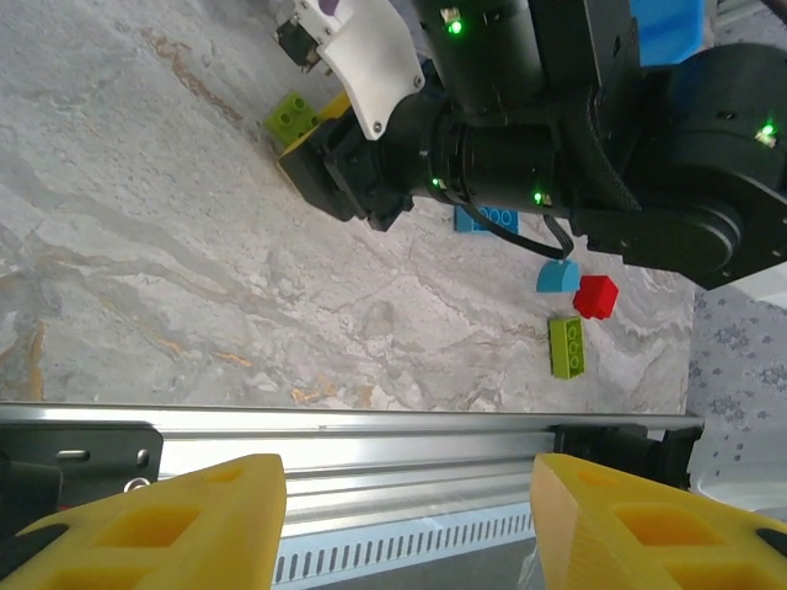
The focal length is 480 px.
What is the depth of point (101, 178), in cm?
27.0
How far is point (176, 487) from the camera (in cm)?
7.3
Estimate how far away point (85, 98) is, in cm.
26.5
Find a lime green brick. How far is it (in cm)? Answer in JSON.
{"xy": [567, 341], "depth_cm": 51.7}
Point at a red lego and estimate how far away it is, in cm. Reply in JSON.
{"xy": [594, 300], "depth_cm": 53.5}
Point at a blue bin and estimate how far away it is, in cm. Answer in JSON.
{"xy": [670, 23], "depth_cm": 50.8}
